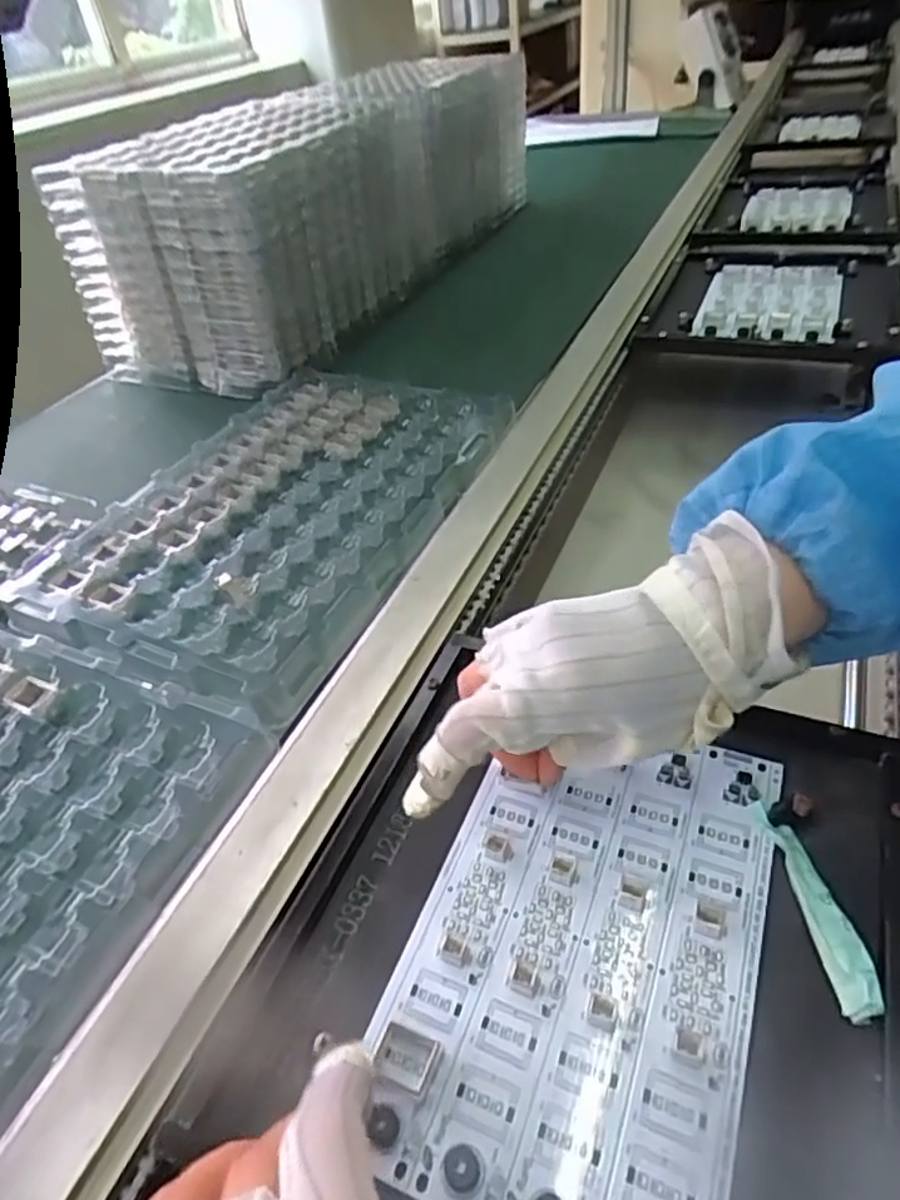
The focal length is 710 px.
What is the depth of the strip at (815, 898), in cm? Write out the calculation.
Edges: (765, 803), (868, 1025)
Real size ≈ 9.8 cm
Size in the image = √((868 - 765)² + (1025 - 803)²) = 245 px
Depth = focal length · real size / size in the image = 710 · 9.8 / 245 = 28.4 cm
